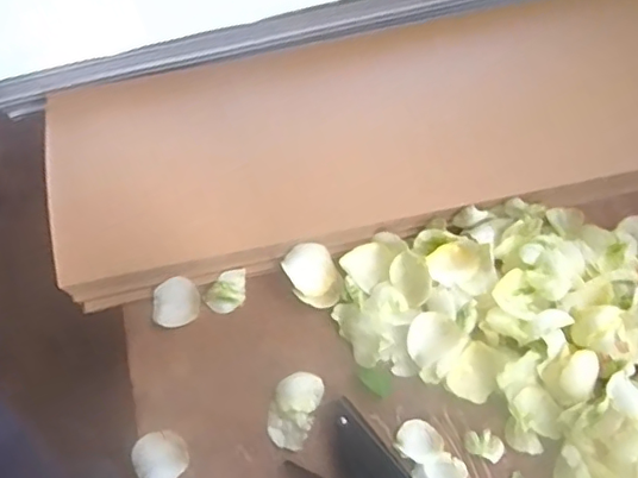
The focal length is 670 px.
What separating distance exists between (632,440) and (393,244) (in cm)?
25.9

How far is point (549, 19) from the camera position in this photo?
64.3 centimetres

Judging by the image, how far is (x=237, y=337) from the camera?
0.61 meters

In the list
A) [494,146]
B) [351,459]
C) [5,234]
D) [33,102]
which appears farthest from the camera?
[5,234]

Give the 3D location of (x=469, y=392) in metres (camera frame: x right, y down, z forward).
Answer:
(0.130, 0.133, 0.559)

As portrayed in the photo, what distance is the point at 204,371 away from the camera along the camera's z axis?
594 millimetres

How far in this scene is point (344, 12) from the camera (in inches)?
27.15

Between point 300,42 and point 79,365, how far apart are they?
1.04 meters

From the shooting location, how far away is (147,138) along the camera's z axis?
2.127 ft

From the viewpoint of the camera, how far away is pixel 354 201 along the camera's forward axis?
1.981 ft

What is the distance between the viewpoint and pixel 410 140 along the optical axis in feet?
2.03

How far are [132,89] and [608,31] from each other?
0.46 metres

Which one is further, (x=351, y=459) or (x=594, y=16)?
(x=594, y=16)

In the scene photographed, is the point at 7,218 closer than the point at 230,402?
No

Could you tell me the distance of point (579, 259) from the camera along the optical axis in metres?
0.57

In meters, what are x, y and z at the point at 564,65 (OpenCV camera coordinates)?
(0.228, -0.159, 0.626)

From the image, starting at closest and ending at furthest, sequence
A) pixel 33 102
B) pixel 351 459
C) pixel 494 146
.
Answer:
pixel 351 459 < pixel 494 146 < pixel 33 102

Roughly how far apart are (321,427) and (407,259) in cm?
16.4

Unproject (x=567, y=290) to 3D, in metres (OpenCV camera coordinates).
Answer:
(0.213, 0.045, 0.562)

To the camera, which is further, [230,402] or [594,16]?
[594,16]

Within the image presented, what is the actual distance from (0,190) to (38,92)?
3.141 feet

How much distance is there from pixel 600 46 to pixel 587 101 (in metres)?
0.06

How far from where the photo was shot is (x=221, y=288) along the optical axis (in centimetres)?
60.9
